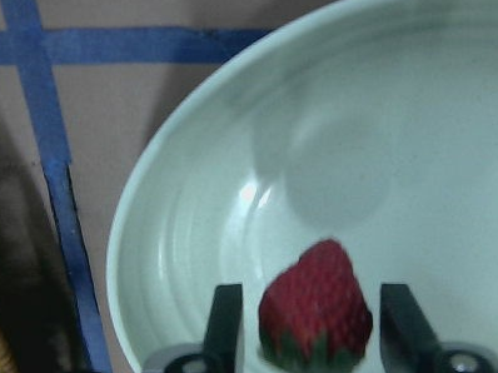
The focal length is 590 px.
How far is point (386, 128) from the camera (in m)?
0.161
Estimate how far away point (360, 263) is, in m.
0.189
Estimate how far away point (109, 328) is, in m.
0.218
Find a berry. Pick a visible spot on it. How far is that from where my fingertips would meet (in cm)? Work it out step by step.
Where the fingertips would meet: pixel (313, 315), depth ≈ 15.9 cm
Berry: pixel (317, 309), depth ≈ 14.1 cm
Forward = object depth − fingertip depth = 14.1 − 15.9 = -1.8 cm
Right of the fingertips ≈ 0.0 cm
Down from the fingertips ≈ -0.6 cm
Distance = √(forward² + right² + down²) = √((-1.8)² + 0.0² + (-0.6)²) = 1.9 cm
